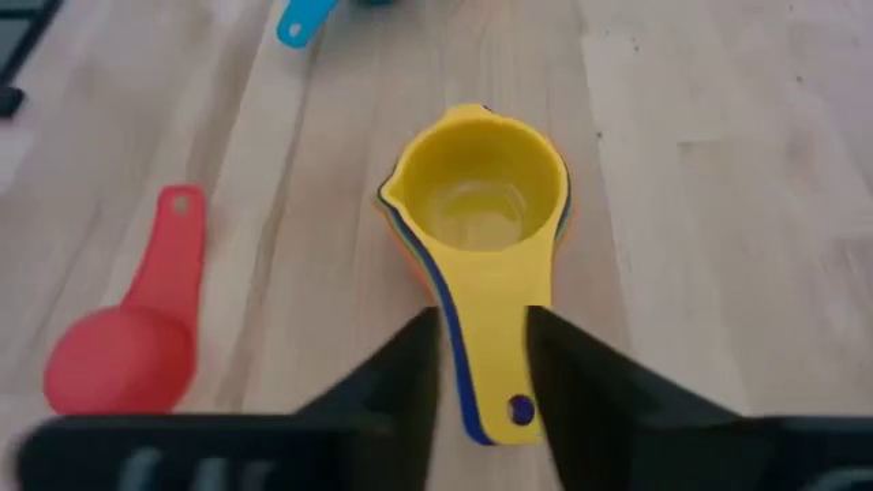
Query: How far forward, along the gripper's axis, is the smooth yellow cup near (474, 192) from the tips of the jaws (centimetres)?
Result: Around 11.9 centimetres
